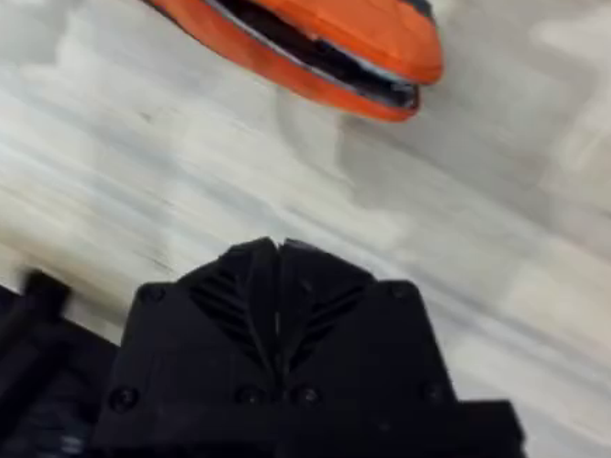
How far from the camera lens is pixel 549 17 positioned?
1.129 ft

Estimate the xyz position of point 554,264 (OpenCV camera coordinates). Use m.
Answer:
(0.196, 0.028, 0.421)

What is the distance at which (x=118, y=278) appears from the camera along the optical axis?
480 mm

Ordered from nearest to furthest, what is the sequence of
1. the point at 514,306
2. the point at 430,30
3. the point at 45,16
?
the point at 430,30, the point at 45,16, the point at 514,306

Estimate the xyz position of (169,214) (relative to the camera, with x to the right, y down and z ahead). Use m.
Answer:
(-0.120, -0.013, 0.443)

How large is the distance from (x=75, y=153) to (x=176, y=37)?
139mm

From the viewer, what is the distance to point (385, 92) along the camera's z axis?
0.318 metres

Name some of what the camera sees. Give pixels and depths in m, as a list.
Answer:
- bag (295, 30): 0.287 m

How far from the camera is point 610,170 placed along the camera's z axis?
384 millimetres

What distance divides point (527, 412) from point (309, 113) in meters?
0.338

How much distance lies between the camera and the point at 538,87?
1.196ft

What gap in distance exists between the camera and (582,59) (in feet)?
1.159

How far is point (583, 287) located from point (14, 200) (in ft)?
1.628

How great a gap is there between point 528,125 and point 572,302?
0.156m

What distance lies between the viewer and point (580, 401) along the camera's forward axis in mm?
474

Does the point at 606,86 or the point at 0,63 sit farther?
the point at 0,63

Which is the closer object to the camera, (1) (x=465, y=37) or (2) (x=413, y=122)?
(1) (x=465, y=37)

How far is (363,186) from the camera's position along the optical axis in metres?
0.411
